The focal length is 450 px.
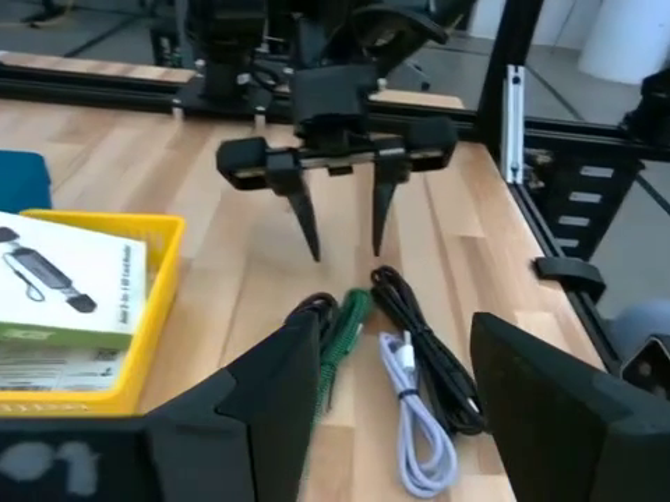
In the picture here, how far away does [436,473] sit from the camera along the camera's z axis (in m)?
0.245

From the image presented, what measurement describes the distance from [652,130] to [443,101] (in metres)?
0.303

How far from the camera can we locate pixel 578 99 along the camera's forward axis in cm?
307.7

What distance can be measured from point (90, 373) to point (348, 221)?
0.256m

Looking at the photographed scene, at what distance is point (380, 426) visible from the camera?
0.273 m

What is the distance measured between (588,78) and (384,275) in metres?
3.994

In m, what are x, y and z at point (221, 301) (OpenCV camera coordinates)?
(-0.085, 0.038, 0.345)

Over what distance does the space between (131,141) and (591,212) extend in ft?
2.101

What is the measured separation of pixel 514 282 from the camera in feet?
1.274

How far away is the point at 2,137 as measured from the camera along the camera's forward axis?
20.53 inches

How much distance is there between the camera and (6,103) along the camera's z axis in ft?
1.942

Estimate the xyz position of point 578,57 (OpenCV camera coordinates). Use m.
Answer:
(2.151, -1.708, 3.870)

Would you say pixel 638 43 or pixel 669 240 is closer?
pixel 669 240

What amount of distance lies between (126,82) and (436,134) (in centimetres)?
49.2

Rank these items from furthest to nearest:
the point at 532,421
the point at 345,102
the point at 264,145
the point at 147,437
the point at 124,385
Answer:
the point at 264,145 → the point at 345,102 → the point at 124,385 → the point at 532,421 → the point at 147,437

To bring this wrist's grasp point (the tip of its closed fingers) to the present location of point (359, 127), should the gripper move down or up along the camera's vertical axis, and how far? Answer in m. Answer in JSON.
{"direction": "up", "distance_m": 0.115}

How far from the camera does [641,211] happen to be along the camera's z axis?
2.115m

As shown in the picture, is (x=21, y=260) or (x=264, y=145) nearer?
(x=21, y=260)

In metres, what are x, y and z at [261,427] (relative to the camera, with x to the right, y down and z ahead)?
(-0.010, 0.024, 0.062)

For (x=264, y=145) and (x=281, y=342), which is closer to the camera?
(x=281, y=342)

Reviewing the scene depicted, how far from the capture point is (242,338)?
319mm

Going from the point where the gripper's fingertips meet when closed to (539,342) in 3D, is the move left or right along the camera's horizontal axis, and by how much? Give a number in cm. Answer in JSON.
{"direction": "right", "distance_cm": 2.4}

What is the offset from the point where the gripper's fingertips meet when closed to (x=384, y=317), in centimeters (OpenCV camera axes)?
(2.2, 3.1, 23.6)

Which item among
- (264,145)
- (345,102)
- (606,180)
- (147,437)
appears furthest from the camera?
(606,180)

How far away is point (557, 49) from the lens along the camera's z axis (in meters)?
4.167

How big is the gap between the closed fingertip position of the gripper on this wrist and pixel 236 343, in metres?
0.228

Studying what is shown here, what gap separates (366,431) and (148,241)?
200mm
